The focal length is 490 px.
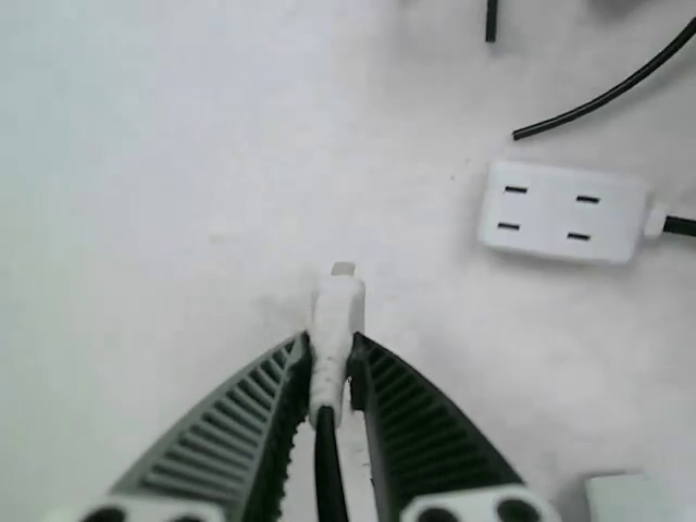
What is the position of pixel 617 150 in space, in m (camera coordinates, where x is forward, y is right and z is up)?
(0.168, 0.091, 0.038)

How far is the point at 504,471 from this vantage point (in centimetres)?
8.1

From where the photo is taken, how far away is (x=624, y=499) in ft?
0.598

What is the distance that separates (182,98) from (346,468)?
0.180 metres

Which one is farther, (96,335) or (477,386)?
(96,335)

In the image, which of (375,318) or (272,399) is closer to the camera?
(272,399)

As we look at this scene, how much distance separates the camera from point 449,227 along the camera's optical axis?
0.622ft

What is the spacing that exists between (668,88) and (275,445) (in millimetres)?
163

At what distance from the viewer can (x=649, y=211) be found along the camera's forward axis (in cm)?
17.0

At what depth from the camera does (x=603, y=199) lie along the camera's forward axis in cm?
17.2

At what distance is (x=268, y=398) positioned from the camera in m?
0.100

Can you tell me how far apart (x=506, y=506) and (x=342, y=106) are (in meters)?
0.152

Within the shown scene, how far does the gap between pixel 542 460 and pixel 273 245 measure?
0.473ft

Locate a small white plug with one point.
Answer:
(335, 310)

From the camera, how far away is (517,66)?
170 millimetres

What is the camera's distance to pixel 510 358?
19.7cm

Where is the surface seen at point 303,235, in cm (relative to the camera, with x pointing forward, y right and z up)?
(20.7, -1.9, 1.1)

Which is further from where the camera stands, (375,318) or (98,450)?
(98,450)
